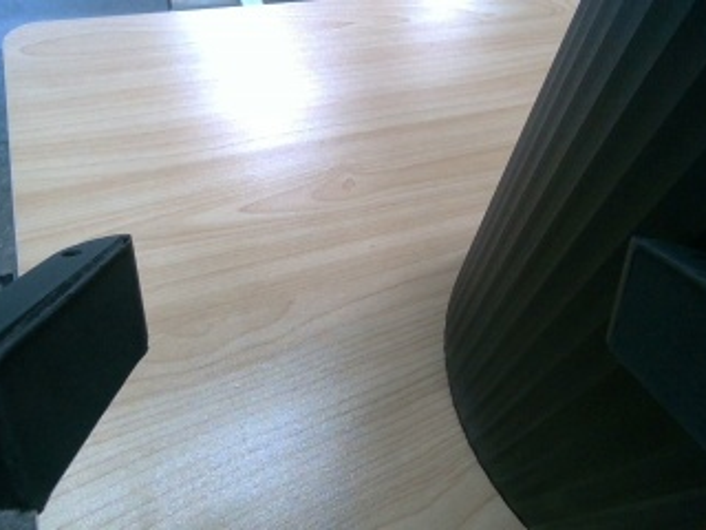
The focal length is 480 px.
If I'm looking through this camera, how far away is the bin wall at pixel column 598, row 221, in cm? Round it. The depth is 10 cm.
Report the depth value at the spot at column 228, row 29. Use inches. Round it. Approximately 14 in.
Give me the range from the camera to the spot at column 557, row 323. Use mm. About 122 mm.
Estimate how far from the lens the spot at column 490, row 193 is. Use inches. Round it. The spot at column 490, row 193 sits about 11 in away.
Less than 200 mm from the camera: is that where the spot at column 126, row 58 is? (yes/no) No
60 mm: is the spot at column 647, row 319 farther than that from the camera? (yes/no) Yes
